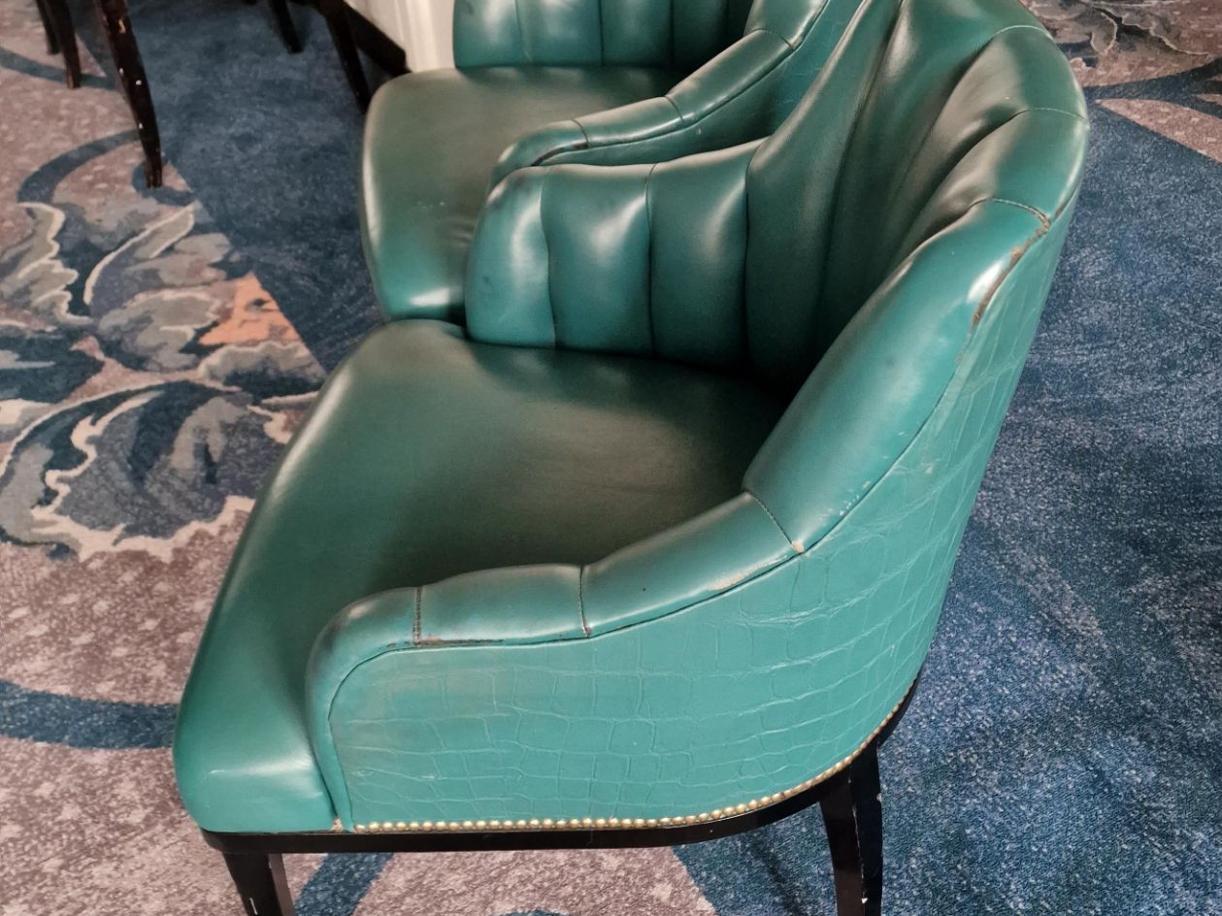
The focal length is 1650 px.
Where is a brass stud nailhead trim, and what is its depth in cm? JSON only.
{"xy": [625, 825], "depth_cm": 122.9}
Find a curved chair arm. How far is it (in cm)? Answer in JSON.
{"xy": [703, 598], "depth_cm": 106.9}
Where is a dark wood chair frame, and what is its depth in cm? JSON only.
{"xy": [830, 792], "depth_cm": 127.3}
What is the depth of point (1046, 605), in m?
1.814
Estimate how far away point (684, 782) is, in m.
1.197
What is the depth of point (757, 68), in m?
1.718
